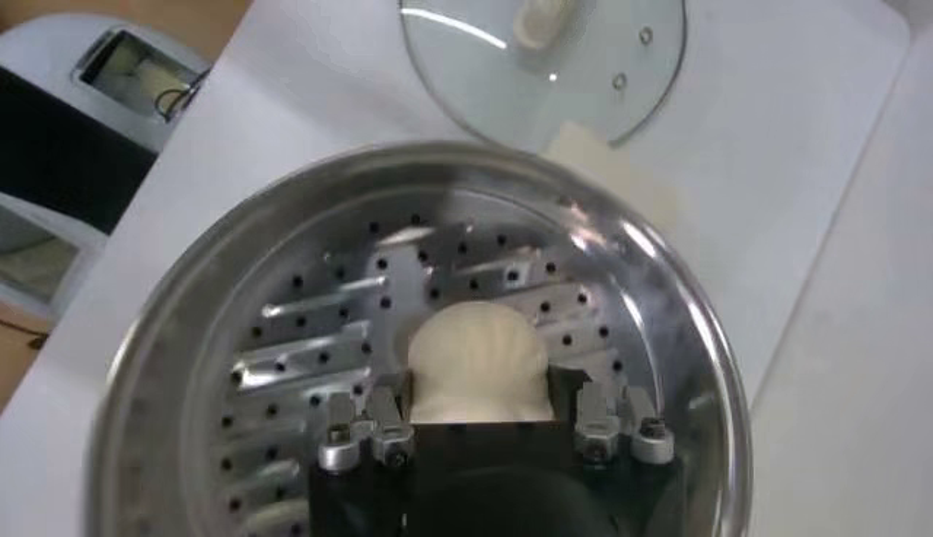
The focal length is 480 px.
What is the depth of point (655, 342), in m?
0.279
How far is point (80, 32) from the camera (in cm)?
90.5
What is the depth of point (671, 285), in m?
0.249
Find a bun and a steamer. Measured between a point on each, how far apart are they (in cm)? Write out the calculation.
Bun: pixel (477, 364), depth ≈ 22.5 cm
Steamer: pixel (685, 336), depth ≈ 25.2 cm
Difference in the image plane ≈ 11.1 cm
Depth difference = 25.2 - 22.5 = 2.7 cm
Total distance = sqrt(difference in the image plane^2 + depth difference^2) = sqrt(11.1^2 + 2.7^2) = 11.4 cm
